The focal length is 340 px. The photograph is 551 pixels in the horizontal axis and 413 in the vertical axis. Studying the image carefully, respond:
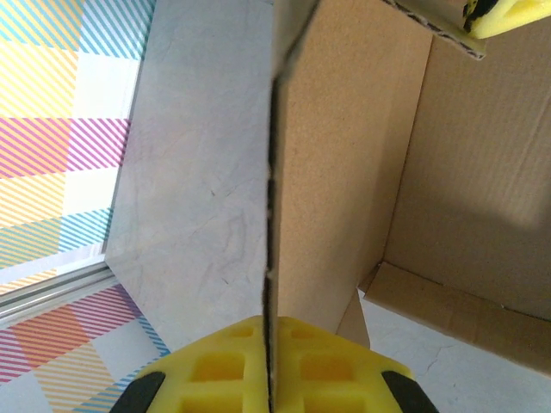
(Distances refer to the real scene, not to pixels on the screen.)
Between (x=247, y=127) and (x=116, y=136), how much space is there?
0.824 ft

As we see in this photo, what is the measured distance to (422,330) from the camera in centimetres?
28.4

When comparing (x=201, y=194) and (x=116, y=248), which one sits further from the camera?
(x=116, y=248)

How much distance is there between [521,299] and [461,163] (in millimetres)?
100

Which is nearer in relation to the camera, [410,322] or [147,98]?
[410,322]

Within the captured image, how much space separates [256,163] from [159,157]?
175 mm

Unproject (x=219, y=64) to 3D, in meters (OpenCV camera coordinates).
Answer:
(-0.055, -0.155, 0.363)

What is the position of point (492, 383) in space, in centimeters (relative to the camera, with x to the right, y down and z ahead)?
(17.2, 13.6, 25.8)

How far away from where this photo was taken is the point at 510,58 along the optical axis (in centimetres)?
18.6

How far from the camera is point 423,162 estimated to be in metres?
0.229

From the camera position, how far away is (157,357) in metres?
0.606

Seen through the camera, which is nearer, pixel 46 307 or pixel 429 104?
pixel 429 104

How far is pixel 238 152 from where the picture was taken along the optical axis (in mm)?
372

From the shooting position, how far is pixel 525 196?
20.3cm

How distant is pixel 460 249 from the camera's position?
235mm

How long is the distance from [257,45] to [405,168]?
19.1 centimetres

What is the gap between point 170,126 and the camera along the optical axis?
437mm

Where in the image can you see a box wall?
[336,146]
